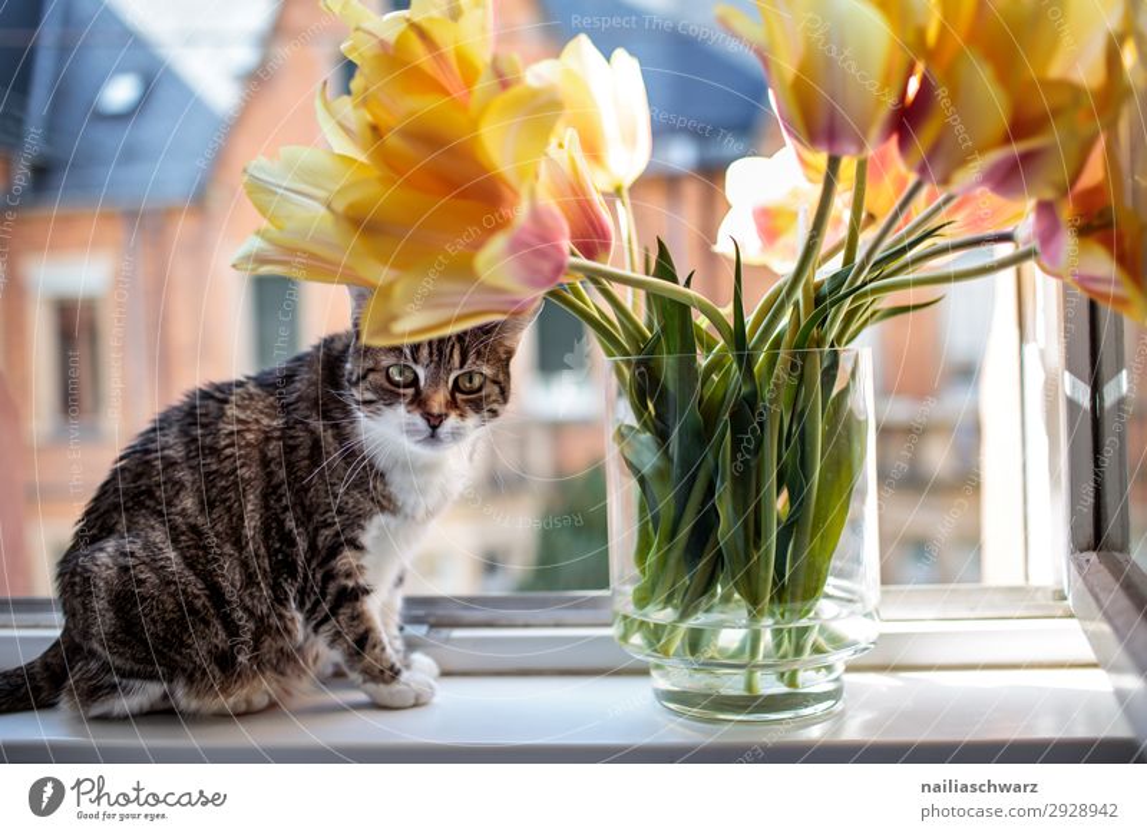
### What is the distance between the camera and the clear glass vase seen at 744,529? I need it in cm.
95.6

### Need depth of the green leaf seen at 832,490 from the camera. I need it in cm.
96.9

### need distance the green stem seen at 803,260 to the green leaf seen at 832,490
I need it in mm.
153

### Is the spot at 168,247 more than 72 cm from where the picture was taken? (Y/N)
Y

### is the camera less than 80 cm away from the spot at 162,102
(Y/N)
N

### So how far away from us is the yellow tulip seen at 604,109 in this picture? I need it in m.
0.960

